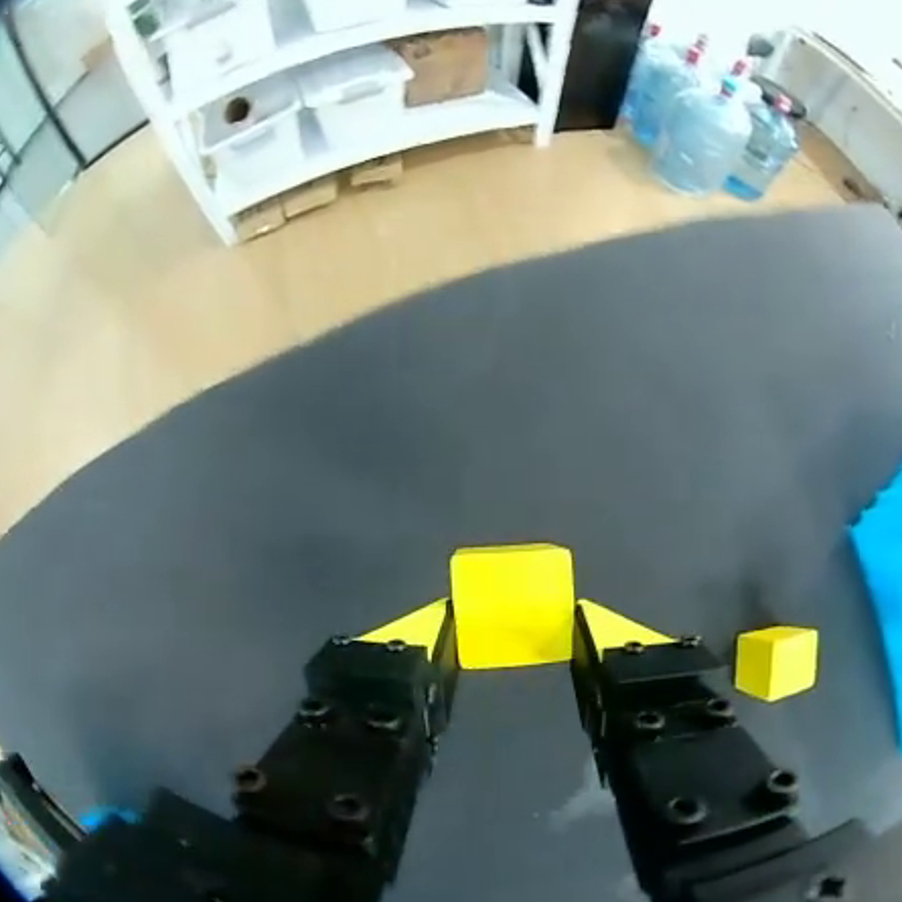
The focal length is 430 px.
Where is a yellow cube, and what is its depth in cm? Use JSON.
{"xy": [509, 588], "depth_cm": 10.9}
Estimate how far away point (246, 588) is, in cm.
16.2
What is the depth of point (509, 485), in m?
0.187
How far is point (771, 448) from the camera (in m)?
0.207
